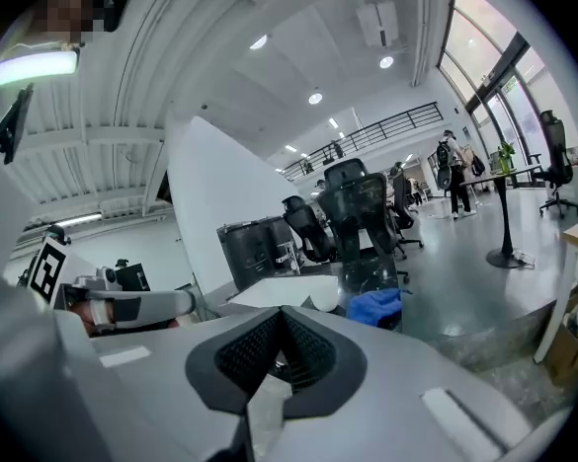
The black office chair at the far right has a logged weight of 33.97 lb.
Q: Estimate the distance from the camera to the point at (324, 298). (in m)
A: 0.37 m
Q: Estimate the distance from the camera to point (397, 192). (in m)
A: 1.75 m
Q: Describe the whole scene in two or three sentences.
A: A wide-angle, tilted view shows a bright, open workspace with a white ceiling, black office chairs and large windows on the right. A pale surface with a black gripper and a bunched blue item is in the foreground. A person wearing a backpack stands in the background, and robotic equipment with a square black-and-white marker is at the left.
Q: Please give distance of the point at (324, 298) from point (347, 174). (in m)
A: 0.88 m
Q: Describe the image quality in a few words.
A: Wide-angle distortion, soft detail, dark corners
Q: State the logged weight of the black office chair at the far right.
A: 33.97 lb
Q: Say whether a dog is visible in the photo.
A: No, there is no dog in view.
